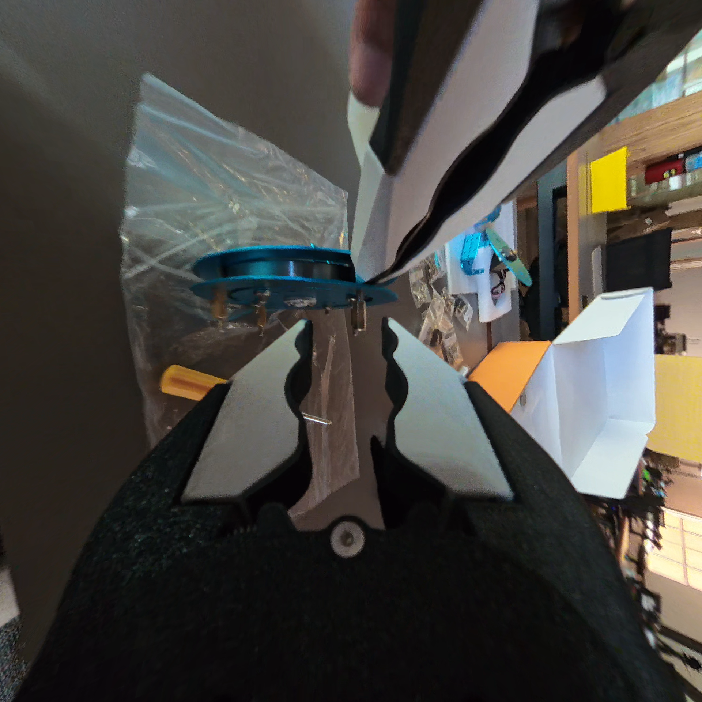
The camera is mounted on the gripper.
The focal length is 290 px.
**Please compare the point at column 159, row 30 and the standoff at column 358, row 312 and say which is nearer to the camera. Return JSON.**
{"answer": "standoff at column 358, row 312"}

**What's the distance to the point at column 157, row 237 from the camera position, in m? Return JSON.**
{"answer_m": 0.183}

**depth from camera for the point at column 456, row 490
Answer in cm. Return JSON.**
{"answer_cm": 6.3}

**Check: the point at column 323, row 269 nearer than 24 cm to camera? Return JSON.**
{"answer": true}

